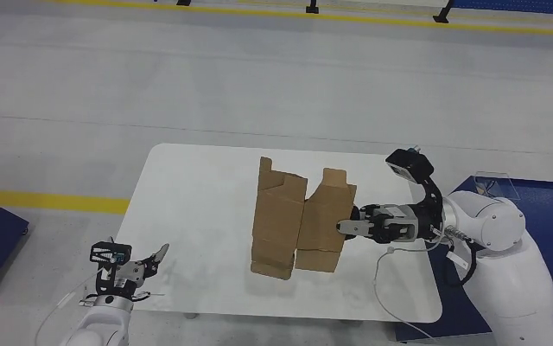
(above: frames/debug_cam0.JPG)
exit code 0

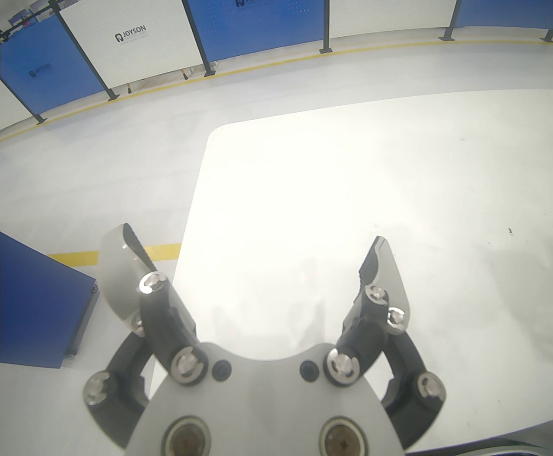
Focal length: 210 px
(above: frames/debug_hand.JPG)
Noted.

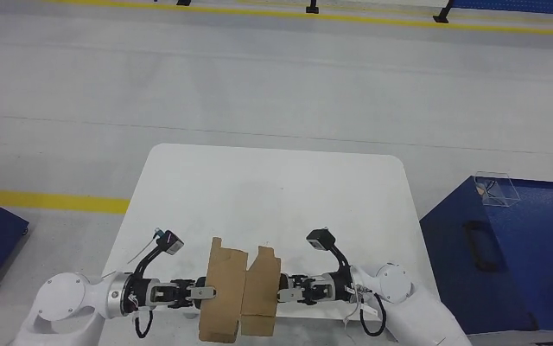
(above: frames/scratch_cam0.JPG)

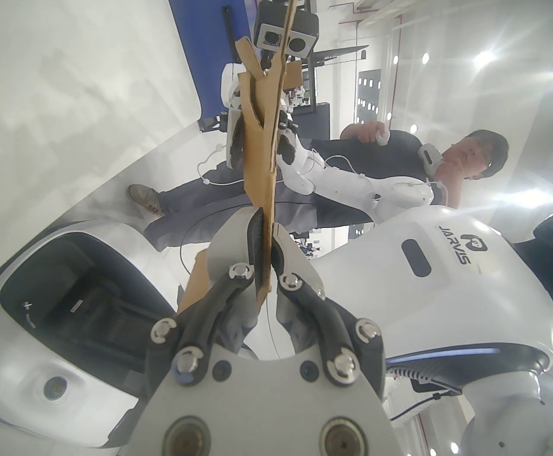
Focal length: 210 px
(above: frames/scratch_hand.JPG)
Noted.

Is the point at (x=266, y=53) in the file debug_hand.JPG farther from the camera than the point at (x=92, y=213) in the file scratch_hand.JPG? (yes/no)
yes
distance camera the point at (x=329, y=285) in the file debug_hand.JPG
about 0.26 metres
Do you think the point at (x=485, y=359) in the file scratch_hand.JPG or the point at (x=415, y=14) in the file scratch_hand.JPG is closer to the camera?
the point at (x=485, y=359) in the file scratch_hand.JPG
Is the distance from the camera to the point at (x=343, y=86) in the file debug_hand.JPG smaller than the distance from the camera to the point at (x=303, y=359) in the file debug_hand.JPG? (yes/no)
no
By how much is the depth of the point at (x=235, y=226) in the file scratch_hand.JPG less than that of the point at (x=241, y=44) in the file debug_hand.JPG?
2.28 metres
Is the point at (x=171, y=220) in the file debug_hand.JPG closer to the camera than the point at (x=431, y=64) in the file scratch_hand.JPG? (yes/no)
yes
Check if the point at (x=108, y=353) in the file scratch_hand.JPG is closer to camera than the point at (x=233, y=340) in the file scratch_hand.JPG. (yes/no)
no
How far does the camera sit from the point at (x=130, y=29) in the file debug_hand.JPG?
about 2.13 metres
